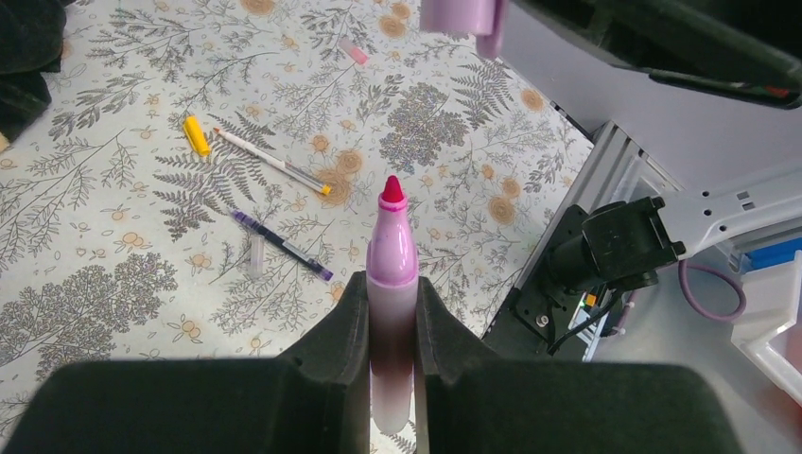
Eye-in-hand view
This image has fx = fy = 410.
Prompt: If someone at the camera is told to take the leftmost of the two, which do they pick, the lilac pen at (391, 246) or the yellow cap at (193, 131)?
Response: the yellow cap

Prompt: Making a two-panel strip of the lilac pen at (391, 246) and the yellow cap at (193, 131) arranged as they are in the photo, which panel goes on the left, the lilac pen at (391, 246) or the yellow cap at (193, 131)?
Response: the yellow cap

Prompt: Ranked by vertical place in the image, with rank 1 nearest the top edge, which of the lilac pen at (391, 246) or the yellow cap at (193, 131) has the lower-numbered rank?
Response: the yellow cap

